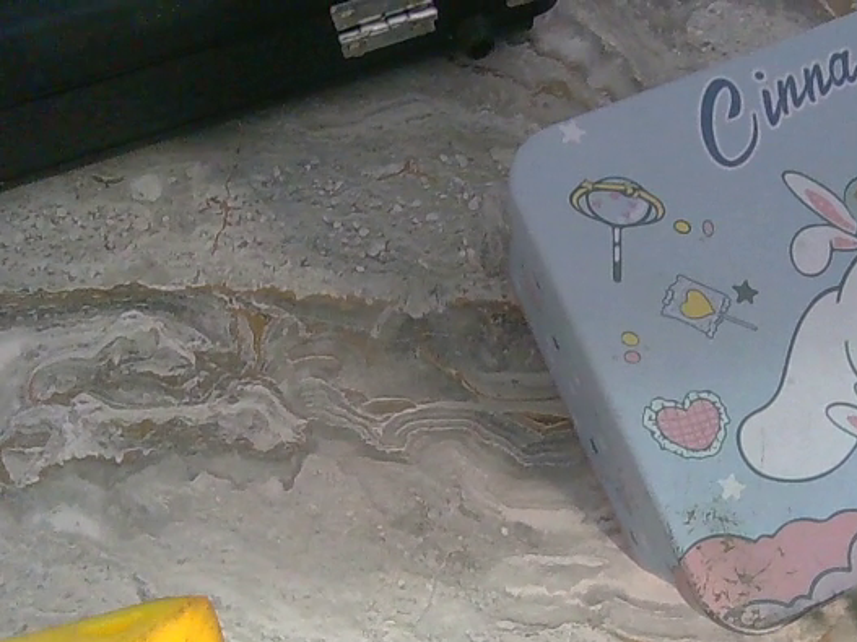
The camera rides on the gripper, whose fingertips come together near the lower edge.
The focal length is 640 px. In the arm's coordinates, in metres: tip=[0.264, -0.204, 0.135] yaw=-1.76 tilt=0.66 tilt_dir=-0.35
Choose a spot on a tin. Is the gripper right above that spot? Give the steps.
Tin: pixel (813, 325)
Where the gripper would land: (484, 562)
Gap right in the picture ≈ 0.074 m
Gap up in the picture ≈ 0.060 m
Picture right, in the arm's axes = (cos(yaw), sin(yaw)) = (cos(-1.76), sin(-1.76)) = (-0.188, -0.982)
Picture up, in the arm's axes = (-sin(yaw), cos(yaw)) = (0.982, -0.188)
Move = gap right * picture right + gap up * picture up = 0.074 * (-0.188, -0.982) + 0.060 * (0.982, -0.188) = (0.045, -0.084) m
New position = tip + move = (0.264, -0.204) + (0.045, -0.084) = (0.309, -0.288) m
Distance to move = sqrt(0.045^2 + (-0.084)^2) = 0.095 m
Lined up (within 0.02 m)? 0.095 >= 0.02, so no
